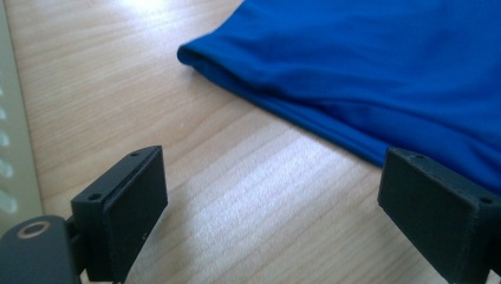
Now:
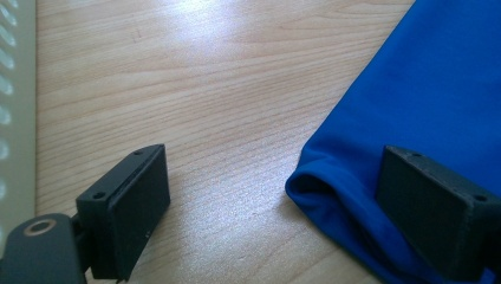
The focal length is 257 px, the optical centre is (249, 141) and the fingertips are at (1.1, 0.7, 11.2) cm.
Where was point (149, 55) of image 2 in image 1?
[102, 14]
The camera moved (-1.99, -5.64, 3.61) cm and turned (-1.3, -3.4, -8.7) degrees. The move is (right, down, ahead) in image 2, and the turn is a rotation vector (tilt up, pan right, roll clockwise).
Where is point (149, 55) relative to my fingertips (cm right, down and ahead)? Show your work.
In image 1: (102, 14)
Lens distortion: small
With the camera's turn undone = (102, 14) rotated by (1.3, 3.4, 8.7) degrees = (141, -9)
Disparity in y = -9 - 55 = -64 px
Pixels from centre = -9 - 141 = -150 px
Depth = (focal length * move down - pixels from centre * move ahead) / disparity = (257 * (-5.64) - (-150) * 3.61) / (-64) = (-1449.48 - (-541.5)) / (-64) = -907.98 / (-64) = 14.2 cm
Right of the camera = (x - centre x) * depth / focal length = (149 - 249) * 14.2 / 257 = -5.5 cm
Down from the camera = (y - centre y) * depth / focal length = (55 - 141) * 14.2 / 257 = -4.8 cm
From the fingertips = (right, down, depth) - fingertips = (-5.5, -4.8, 14.2) - (1.1, 0.7, 11.2) = (-6.6, -5.5, 3.0) cm
Would the fingertips close on that exact spot? no
